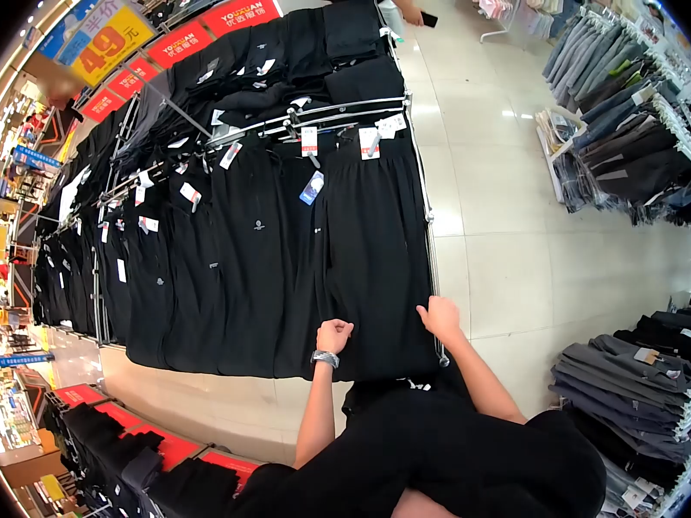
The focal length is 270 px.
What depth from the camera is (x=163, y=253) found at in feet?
2.733

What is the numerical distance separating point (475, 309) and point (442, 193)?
0.728 metres

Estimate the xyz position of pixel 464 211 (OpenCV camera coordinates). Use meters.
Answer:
(0.730, -0.300, 1.503)

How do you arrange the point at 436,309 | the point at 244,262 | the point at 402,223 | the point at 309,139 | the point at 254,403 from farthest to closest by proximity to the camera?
1. the point at 254,403
2. the point at 244,262
3. the point at 309,139
4. the point at 402,223
5. the point at 436,309

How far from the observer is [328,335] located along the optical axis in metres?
0.577

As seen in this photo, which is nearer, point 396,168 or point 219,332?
point 396,168

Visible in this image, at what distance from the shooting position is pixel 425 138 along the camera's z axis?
5.302 ft

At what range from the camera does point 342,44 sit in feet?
2.493

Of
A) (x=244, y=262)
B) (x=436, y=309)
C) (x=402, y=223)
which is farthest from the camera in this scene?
(x=244, y=262)

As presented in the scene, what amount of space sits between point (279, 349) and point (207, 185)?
1.941 feet

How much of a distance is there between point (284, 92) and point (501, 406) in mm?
1007

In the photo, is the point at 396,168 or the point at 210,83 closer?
the point at 396,168

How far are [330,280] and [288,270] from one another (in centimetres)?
14.4

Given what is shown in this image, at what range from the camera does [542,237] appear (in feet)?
4.609

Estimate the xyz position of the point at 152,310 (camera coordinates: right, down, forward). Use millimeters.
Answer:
(-743, 189, 812)

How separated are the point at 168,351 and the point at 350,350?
656 millimetres

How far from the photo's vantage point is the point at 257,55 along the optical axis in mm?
869

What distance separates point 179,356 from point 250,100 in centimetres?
89.2

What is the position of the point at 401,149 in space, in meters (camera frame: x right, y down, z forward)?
(0.149, -0.296, 0.660)

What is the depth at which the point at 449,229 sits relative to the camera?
4.811ft

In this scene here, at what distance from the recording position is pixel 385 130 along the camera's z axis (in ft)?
2.139

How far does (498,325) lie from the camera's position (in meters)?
1.384

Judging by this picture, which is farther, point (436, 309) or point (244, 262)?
point (244, 262)
